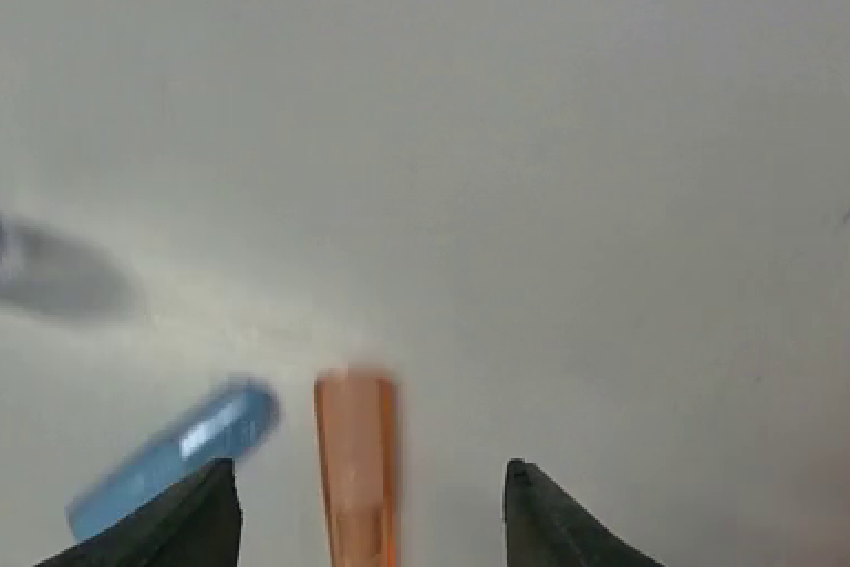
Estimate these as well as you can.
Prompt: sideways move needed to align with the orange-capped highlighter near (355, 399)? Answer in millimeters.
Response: left by 12 millimeters

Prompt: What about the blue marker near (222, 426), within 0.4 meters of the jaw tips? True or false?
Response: true

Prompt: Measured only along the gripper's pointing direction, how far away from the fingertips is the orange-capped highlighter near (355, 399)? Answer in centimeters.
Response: roughly 10.8 centimeters

